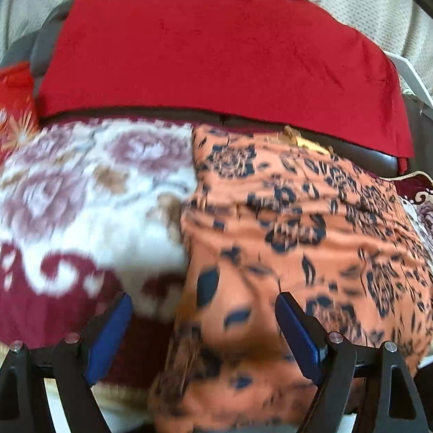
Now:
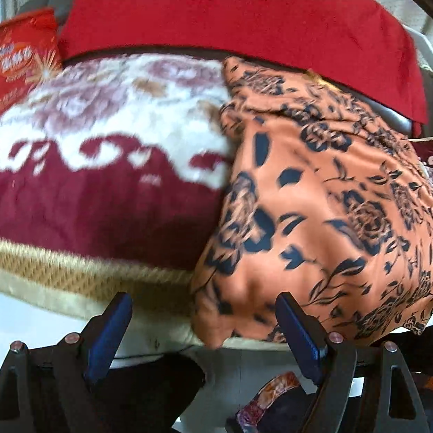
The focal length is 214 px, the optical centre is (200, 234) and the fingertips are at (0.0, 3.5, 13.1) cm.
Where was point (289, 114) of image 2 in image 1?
[257, 204]
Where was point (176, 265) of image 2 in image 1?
[133, 386]
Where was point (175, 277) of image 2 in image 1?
[134, 394]
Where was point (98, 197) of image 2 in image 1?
[60, 323]
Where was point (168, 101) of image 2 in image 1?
[126, 200]
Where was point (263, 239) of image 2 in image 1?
[210, 375]
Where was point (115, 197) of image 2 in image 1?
[74, 325]
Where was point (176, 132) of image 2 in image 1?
[132, 247]
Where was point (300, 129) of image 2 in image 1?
[265, 232]
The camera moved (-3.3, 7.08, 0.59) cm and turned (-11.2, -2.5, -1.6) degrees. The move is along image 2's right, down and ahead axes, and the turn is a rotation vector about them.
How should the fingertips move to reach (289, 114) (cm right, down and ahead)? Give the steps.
Same point in image 1: (257, 204)
Lens distortion: too large to triangulate
Estimated depth: about 21.3 cm
Right of the camera: about 10.8 cm
Down from the camera: about -14.6 cm
Offset = (right, down, depth) - fingertips = (10.8, -14.6, 21.3) - (0.0, 3.5, 13.1) = (10.8, -18.1, 8.2) cm
Is that point where the fingertips would close? no
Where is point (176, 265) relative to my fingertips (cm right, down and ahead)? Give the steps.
Same point in image 1: (133, 386)
Lens distortion: too large to triangulate
Estimated depth: about 14.7 cm
Right of the camera = (x - centre x) * depth / focal length = (176 - 200) * 14.7 / 214 = -1.6 cm
Down from the camera = (y - centre y) * depth / focal length = (265 - 234) * 14.7 / 214 = 2.1 cm
Offset = (right, down, depth) - fingertips = (-1.6, 2.1, 14.7) - (0.0, 3.5, 13.1) = (-1.6, -1.4, 1.6) cm
Is that point where the fingertips would close? no
